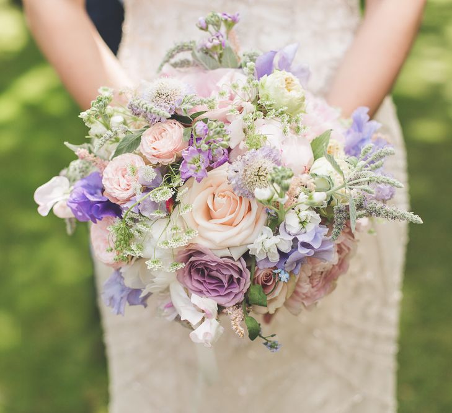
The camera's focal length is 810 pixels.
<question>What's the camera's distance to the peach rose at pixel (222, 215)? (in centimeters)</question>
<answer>64.7</answer>
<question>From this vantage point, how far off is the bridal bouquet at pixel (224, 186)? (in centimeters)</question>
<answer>65.0</answer>
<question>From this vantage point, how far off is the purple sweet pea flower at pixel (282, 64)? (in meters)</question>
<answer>0.703</answer>
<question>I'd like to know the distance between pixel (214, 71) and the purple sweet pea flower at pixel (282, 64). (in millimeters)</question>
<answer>59</answer>
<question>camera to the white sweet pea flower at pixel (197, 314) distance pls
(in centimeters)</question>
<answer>66.1</answer>
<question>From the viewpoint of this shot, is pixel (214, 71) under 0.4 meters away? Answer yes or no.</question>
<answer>no</answer>
